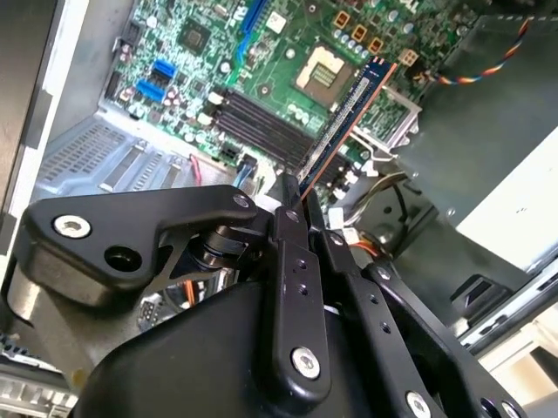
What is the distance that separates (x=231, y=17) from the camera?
0.28 meters

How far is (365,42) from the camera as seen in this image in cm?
29.5

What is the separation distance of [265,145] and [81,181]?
0.16 m

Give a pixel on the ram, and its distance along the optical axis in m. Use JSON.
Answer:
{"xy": [349, 122], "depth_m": 0.136}

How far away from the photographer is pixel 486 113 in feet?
0.81

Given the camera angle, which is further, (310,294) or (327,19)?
(327,19)

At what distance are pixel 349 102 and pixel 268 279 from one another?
0.09 metres

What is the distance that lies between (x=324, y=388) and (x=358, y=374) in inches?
0.67

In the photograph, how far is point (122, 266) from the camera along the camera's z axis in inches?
2.79

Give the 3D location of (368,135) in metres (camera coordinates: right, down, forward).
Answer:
(0.084, -0.068, 0.320)

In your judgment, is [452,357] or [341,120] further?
[341,120]

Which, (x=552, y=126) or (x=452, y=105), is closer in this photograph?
(x=552, y=126)

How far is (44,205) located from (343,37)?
27.8 centimetres

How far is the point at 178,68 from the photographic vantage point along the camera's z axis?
29.6 cm

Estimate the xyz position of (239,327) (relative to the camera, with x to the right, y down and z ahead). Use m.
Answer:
(-0.008, 0.025, 0.072)

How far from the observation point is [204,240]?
0.10 metres

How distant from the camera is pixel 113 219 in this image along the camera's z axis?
0.07m

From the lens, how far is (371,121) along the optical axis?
12.98 inches
